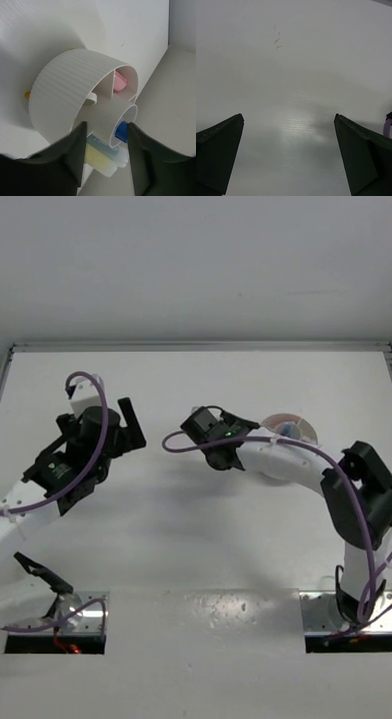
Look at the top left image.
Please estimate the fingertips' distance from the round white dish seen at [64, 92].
Around 2.2 inches, I'd say.
